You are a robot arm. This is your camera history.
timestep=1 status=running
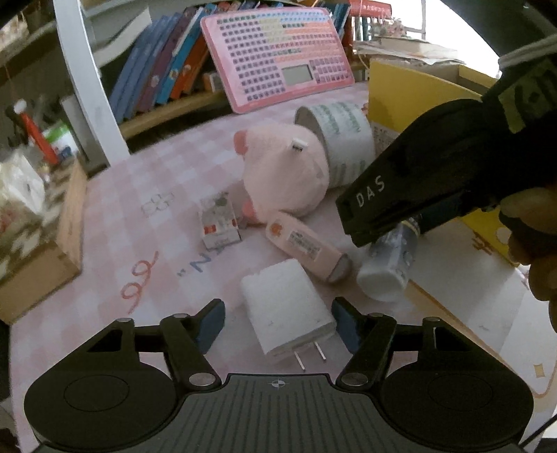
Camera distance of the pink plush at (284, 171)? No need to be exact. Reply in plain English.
I'd estimate 18 centimetres.

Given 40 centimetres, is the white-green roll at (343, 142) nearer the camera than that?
Yes.

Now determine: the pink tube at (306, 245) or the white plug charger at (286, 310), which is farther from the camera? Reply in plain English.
the pink tube

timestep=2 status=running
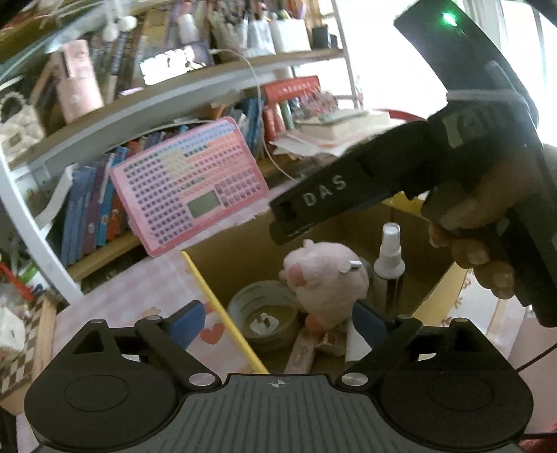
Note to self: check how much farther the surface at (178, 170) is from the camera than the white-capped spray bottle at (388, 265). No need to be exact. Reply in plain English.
Around 29 centimetres deeper.

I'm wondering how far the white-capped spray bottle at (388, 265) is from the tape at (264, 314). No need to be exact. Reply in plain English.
About 15 centimetres.

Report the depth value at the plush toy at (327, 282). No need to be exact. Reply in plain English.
22 centimetres or so.

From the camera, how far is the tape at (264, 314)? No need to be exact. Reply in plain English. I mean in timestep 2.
It's about 29 centimetres away.

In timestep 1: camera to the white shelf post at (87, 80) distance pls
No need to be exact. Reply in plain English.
26 centimetres from the camera.

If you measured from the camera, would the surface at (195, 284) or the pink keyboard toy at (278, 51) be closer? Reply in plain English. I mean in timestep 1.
The closer one is the surface at (195, 284).

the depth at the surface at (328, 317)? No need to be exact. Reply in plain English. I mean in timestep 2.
The depth is 24 centimetres.

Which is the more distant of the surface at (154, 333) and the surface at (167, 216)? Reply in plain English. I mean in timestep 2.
The surface at (167, 216) is further away.

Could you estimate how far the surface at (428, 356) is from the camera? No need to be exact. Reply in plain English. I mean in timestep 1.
That's 6 centimetres.

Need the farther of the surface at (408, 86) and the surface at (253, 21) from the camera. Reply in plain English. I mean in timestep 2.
That's the surface at (408, 86).

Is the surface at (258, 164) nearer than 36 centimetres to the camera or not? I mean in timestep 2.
No.

